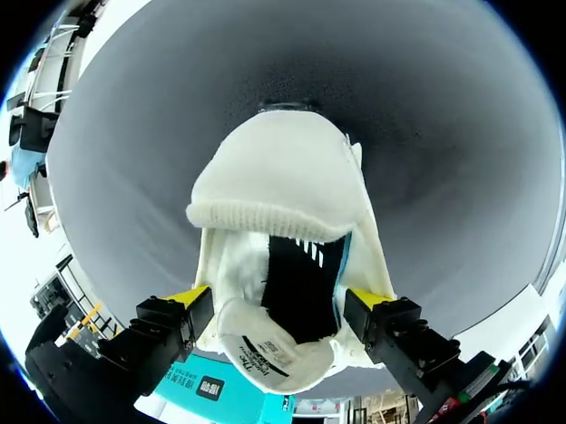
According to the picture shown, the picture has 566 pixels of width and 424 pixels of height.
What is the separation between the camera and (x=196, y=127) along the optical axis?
0.15m

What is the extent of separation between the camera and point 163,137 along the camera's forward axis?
155mm

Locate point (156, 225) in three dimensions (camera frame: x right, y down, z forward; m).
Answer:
(-0.153, 0.015, 0.195)

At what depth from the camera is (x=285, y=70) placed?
121 mm

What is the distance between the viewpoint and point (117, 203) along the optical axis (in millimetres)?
197

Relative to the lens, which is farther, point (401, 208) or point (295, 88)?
point (401, 208)

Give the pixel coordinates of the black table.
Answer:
[435, 131]

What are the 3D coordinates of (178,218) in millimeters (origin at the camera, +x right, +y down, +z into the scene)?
(-113, 7, 186)

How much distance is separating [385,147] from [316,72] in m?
0.08

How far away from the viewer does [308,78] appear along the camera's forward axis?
0.399 ft

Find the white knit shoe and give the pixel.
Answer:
(281,186)

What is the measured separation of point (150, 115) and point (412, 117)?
249 mm

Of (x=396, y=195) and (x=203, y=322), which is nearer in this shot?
(x=203, y=322)

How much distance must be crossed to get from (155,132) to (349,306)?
0.735 feet

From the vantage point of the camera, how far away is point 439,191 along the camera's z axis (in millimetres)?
134

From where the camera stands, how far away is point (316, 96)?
126mm

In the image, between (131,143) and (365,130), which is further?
(131,143)

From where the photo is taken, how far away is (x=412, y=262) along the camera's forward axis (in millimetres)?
163

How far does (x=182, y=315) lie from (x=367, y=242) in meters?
0.09
